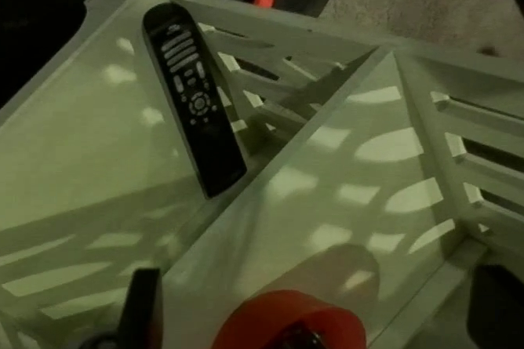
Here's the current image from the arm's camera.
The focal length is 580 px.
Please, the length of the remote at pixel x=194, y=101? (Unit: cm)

About 23cm.

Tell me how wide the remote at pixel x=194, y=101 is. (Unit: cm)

About 6cm.

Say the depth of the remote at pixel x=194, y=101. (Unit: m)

About 0.64m.

